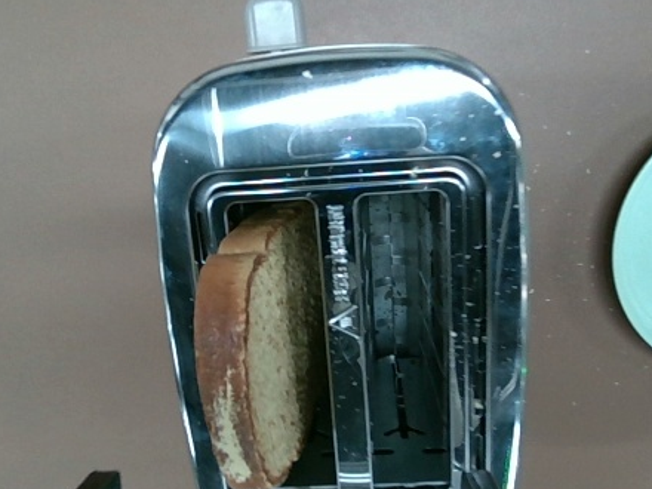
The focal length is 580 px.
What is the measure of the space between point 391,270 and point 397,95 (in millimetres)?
87

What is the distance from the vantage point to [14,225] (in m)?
0.429

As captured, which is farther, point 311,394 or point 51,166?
point 51,166

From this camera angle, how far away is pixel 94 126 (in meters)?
0.409

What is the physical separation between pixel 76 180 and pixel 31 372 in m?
0.164

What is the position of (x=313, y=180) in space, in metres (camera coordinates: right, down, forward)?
(-0.005, -0.025, 0.225)

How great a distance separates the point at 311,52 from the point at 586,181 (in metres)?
0.259

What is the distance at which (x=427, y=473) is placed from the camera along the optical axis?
263 mm

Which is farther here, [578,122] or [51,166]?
[51,166]

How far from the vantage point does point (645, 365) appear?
42.7 centimetres

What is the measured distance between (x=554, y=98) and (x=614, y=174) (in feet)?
0.222

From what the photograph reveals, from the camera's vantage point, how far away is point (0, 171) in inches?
16.55

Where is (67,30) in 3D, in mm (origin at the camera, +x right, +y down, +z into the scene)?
(-177, -146, 396)

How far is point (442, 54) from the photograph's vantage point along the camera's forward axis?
21.7cm

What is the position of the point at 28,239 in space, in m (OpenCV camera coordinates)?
(-0.223, -0.004, 0.431)

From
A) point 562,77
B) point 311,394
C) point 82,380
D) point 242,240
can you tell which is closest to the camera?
point 242,240

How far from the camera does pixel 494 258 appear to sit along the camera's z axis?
0.229 meters

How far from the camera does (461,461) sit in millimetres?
253

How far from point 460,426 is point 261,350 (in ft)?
0.326

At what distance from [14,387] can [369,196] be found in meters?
0.380

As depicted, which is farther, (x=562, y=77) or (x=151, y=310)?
(x=151, y=310)

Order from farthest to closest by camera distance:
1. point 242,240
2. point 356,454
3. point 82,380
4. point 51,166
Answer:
point 82,380 > point 51,166 > point 356,454 > point 242,240

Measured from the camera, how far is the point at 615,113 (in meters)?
0.387
